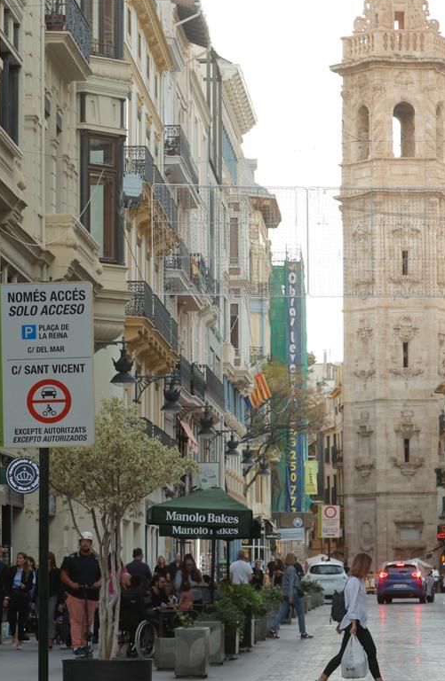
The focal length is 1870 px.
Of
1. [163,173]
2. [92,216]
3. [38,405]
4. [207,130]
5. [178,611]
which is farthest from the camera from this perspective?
[207,130]

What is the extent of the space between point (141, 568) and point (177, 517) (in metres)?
2.13

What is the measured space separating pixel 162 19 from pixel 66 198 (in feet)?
78.9

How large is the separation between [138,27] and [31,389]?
35.1 meters

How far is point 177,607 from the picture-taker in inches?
1084

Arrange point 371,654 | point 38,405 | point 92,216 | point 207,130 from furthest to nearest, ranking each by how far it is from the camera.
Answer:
point 207,130 → point 92,216 → point 371,654 → point 38,405

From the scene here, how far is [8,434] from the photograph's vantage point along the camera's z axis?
627 inches

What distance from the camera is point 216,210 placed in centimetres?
6357

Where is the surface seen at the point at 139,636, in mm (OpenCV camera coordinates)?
(-1049, 3762, 23797)

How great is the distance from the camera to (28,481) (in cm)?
2814

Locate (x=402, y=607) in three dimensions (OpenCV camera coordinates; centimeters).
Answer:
(566, 840, 5867)

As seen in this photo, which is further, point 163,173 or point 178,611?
point 163,173

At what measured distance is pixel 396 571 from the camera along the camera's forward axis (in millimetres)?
64416

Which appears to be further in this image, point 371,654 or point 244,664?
point 244,664

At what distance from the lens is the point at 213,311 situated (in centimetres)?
6889

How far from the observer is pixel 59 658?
84.6 feet

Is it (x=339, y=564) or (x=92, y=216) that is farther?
(x=339, y=564)

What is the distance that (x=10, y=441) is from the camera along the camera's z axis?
52.4 ft

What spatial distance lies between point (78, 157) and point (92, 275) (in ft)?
8.12

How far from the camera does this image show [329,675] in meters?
19.3

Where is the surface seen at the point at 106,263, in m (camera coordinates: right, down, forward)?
(-2.32, -1.53, 37.41)

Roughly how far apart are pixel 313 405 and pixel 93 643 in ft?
162

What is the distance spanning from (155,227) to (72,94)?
47.8ft
